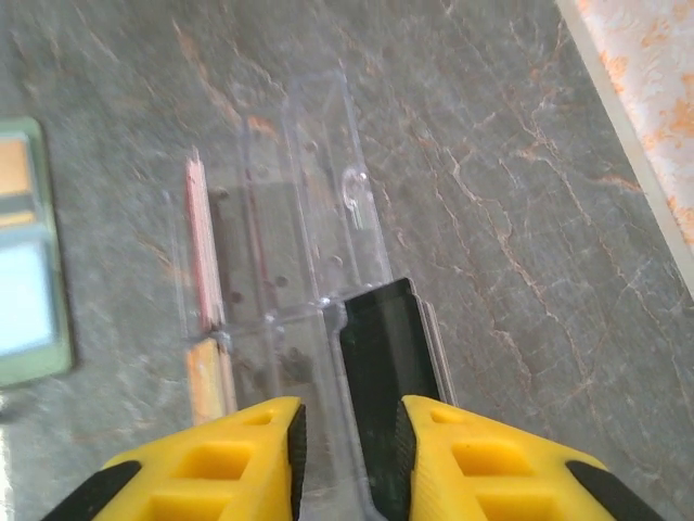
As for the point at (98, 49) and the point at (363, 330), the farther away is the point at (98, 49).
In this image, the depth of the point at (324, 283) is roughly 26.7 cm.
From the viewpoint of this photo, the point at (172, 59) is 29.2 cm away.
The point at (603, 32) appears at a camera distance of 36.0 cm.
